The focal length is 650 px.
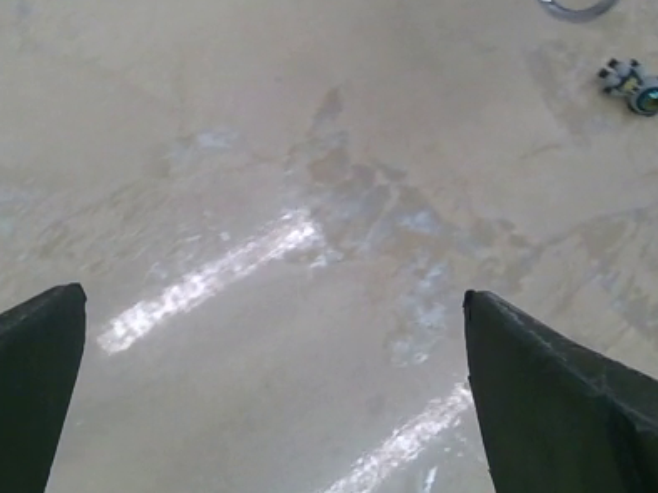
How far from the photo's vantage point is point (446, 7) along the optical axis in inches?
17.67

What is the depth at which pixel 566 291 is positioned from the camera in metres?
0.42

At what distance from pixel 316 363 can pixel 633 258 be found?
0.768ft

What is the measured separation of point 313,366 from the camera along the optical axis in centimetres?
35.8

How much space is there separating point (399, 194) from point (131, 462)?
21.1cm

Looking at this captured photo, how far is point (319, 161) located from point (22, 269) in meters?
0.17

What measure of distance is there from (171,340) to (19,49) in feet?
0.60

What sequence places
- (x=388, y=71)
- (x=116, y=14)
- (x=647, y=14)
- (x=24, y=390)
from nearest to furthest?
(x=24, y=390)
(x=116, y=14)
(x=388, y=71)
(x=647, y=14)

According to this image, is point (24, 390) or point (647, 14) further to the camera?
point (647, 14)

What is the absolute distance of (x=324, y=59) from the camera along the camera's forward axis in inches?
16.07

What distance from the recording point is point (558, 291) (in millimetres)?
418

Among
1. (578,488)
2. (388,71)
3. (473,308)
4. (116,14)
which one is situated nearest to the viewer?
(578,488)

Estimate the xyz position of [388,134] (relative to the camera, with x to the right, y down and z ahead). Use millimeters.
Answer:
(37, -71, 408)

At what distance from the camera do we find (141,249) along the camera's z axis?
34.5 cm

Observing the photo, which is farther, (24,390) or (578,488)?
(24,390)

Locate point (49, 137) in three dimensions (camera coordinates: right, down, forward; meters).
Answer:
(-0.152, -0.059, 0.344)

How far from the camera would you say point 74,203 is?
0.34 meters

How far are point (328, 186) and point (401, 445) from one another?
0.495 feet

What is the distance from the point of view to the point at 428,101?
0.42 meters

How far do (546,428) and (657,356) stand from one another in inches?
14.74

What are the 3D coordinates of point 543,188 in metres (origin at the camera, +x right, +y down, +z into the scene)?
(0.142, -0.039, 0.434)

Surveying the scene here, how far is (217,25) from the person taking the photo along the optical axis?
391 millimetres

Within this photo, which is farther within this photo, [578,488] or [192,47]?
[192,47]
